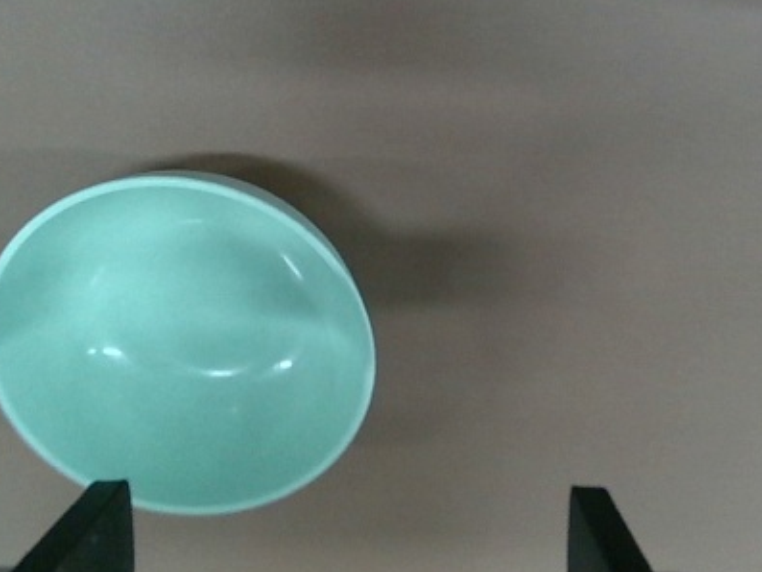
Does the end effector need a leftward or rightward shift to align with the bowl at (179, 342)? left
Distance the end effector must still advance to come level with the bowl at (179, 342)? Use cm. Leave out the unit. 13.9
